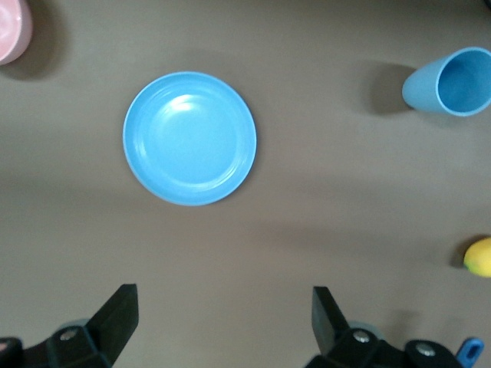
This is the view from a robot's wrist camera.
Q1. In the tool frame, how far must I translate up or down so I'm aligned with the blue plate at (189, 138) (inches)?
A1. up 3.8

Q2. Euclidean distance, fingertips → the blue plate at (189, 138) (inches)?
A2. 13.3

